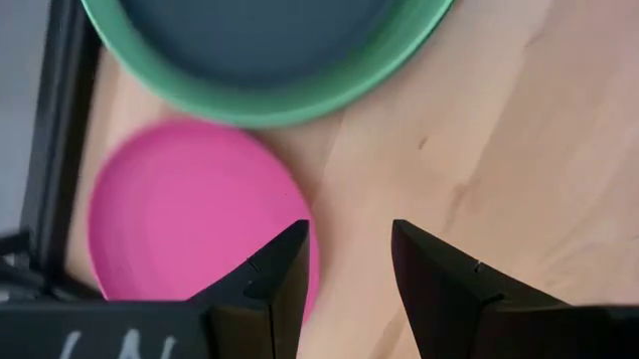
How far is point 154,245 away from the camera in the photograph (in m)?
0.271

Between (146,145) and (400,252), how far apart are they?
225mm

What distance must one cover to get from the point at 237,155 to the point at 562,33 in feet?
0.718

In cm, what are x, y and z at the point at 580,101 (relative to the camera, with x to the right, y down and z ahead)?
(15.5, -4.7, 19.1)

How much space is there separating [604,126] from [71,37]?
1.225 ft

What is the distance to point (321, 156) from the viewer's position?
23.3cm

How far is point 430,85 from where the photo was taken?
21.0cm

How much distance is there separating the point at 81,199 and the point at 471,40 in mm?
337

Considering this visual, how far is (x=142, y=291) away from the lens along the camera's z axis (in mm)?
271

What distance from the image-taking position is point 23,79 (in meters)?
0.283

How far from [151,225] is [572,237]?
0.305 meters

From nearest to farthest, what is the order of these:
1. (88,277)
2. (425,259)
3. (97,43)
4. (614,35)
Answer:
(425,259) < (614,35) < (97,43) < (88,277)

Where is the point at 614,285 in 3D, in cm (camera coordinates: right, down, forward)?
(18.3, 6.6, 19.8)

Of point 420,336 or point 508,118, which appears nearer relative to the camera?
point 420,336

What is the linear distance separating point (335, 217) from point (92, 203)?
0.195m

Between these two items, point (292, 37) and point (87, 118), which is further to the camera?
point (87, 118)

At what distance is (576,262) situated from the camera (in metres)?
0.202

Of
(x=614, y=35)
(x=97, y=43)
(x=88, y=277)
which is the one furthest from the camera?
(x=88, y=277)

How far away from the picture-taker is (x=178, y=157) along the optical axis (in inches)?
9.91

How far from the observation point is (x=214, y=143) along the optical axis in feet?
0.792

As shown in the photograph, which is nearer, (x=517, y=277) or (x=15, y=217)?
(x=517, y=277)

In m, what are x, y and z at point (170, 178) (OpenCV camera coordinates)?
(-0.118, -0.001, 0.259)

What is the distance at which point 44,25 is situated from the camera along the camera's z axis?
0.272 m
